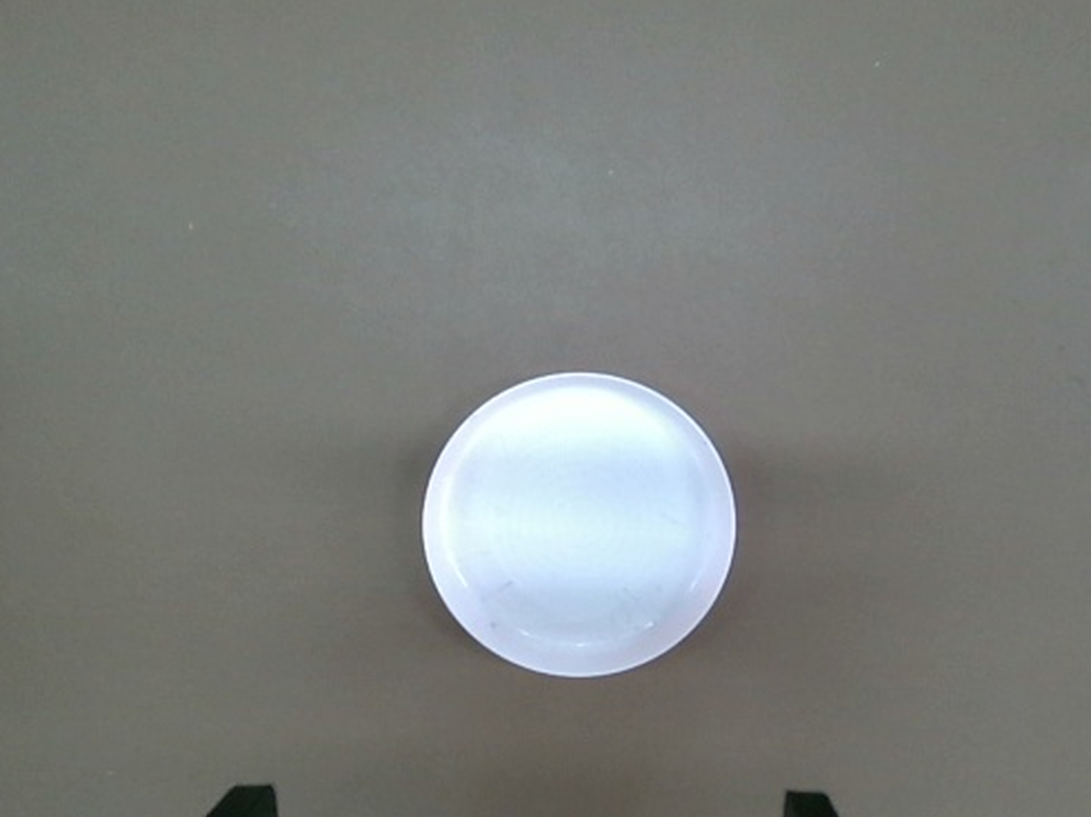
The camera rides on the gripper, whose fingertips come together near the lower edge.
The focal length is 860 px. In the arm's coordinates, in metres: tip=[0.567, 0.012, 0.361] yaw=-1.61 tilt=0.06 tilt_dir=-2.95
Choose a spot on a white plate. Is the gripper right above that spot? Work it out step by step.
White plate: pixel (581, 518)
Where the gripper would land: (562, 494)
Error right in the image ≈ 0.011 m
Error up in the image ≈ -0.016 m
Image right, in the arm's axes = (cos(yaw), sin(yaw)) = (cos(-1.61), sin(-1.61)) = (-0.039, -0.999)
Image up, in the arm's axes = (-sin(yaw), cos(yaw)) = (0.999, -0.039)
Move = error right * image right + error up * image up = 0.011 * (-0.039, -0.999) + (-0.016) * (0.999, -0.039) = (-0.016, -0.010) m
New position = tip + move = (0.567, 0.012) + (-0.016, -0.010) = (0.551, 0.002) m
Distance to move = sqrt((-0.016)^2 + (-0.010)^2) = 0.019 m
Lined up (within 0.02 m)? 0.019 < 0.02, so yes
